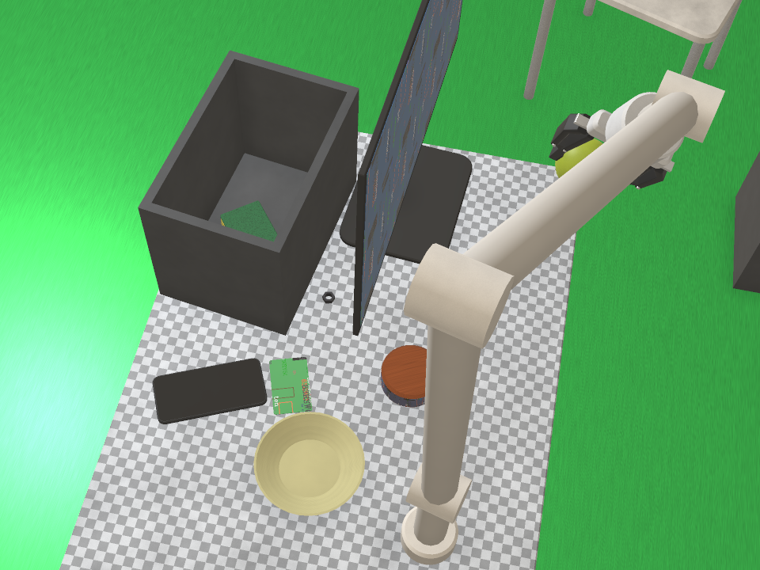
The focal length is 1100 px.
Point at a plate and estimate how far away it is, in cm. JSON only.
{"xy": [309, 463], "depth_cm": 149.5}
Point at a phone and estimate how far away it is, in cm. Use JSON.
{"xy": [209, 391], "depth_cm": 154.1}
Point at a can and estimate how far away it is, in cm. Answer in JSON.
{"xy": [404, 375], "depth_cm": 153.5}
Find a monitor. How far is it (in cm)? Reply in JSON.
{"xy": [398, 158], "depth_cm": 146.1}
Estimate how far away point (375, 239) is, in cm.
144.0
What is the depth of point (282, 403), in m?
1.544
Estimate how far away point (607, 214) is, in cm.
283.3
